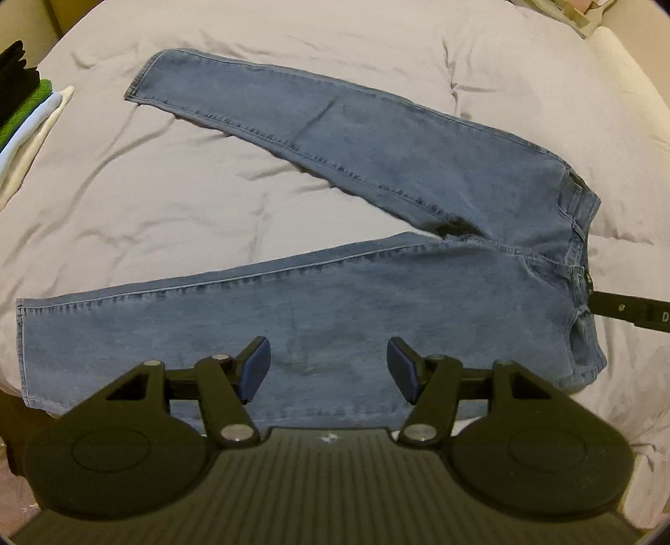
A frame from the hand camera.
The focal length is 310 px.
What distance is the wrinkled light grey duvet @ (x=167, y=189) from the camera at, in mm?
399 mm
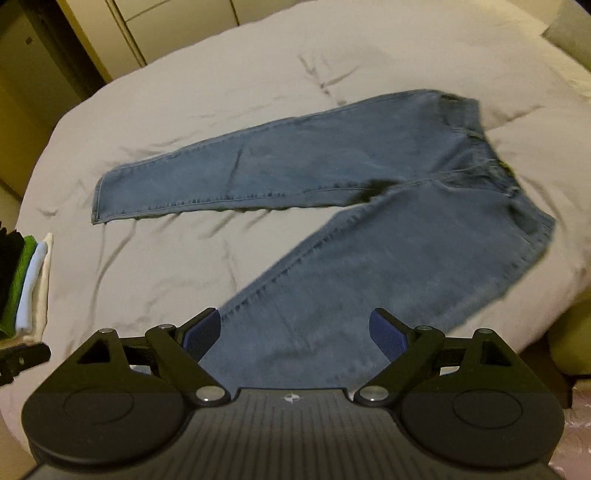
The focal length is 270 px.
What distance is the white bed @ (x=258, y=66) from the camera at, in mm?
745 mm
